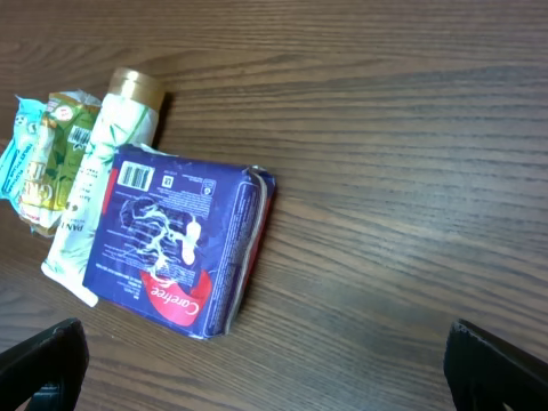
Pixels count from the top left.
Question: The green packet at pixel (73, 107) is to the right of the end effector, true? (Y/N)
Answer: N

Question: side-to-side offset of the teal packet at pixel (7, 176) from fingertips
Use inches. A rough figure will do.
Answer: 11 inches left

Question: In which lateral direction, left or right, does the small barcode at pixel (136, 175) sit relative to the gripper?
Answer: Left

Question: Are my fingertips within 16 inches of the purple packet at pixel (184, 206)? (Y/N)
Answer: Y

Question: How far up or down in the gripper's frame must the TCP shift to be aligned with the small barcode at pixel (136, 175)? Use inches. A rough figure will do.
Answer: 1 inch down

